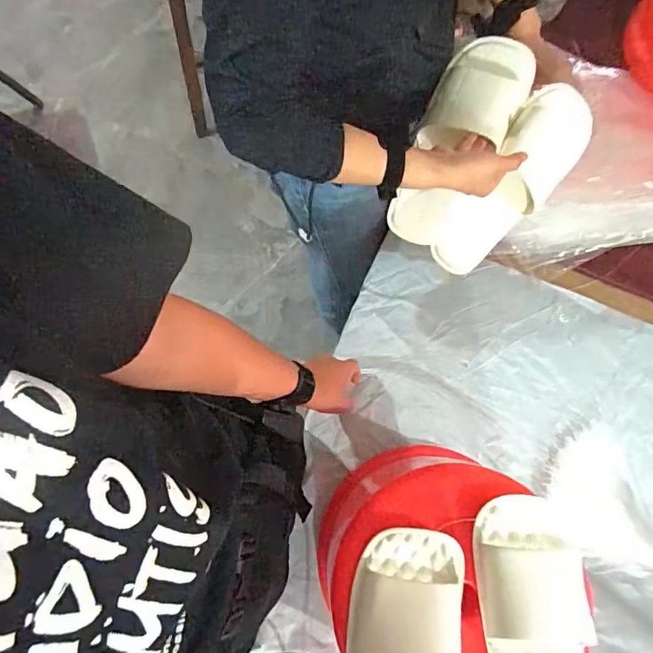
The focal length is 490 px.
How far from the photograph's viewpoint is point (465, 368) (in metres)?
0.762

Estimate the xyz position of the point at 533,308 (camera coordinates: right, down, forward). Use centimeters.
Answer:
(33.5, -2.9, 77.9)

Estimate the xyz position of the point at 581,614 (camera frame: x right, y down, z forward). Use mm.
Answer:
(224, 253, 422)

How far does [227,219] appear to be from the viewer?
5.318 ft

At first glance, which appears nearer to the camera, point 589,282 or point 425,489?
point 425,489

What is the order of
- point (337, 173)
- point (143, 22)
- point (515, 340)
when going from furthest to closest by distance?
point (143, 22), point (515, 340), point (337, 173)

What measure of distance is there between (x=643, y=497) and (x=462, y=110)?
595mm

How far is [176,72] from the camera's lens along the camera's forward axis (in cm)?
162.7

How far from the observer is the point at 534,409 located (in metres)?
0.740

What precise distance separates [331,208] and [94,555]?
60.9 cm

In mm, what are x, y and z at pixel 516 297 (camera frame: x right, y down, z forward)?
(312, -47, 791)

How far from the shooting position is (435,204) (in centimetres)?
66.8

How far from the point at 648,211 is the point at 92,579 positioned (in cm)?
84.4

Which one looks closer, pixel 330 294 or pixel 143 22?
pixel 330 294

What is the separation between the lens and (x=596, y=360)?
0.759 metres

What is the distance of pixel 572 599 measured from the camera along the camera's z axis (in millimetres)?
426

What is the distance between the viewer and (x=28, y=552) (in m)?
0.233

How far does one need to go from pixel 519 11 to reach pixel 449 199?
0.316m

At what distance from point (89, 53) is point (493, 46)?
1.743 meters

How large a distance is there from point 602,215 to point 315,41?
20.14 inches

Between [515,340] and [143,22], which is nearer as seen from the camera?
[515,340]

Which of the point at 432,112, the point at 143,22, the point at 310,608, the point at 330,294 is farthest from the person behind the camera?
the point at 143,22

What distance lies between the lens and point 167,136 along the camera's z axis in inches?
65.13
